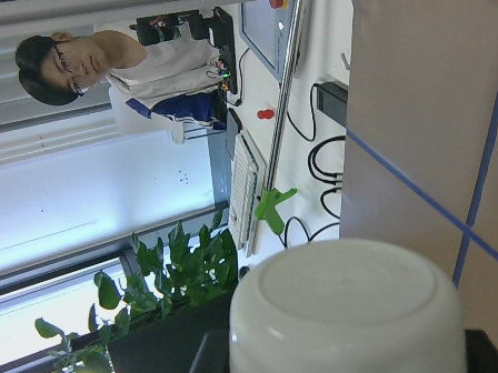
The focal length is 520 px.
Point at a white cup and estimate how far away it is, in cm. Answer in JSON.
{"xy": [346, 335], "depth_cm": 10.5}
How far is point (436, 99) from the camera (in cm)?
54.2
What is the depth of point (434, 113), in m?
0.55
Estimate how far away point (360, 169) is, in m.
0.72
